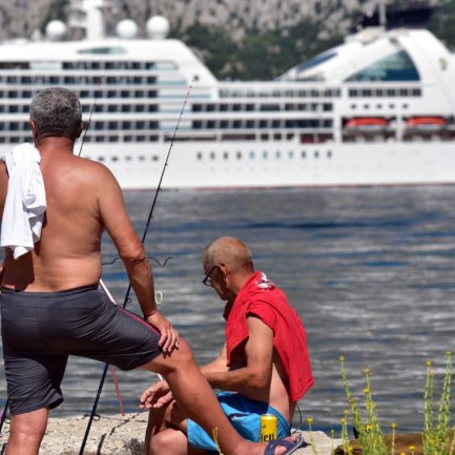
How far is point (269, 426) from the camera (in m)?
12.55
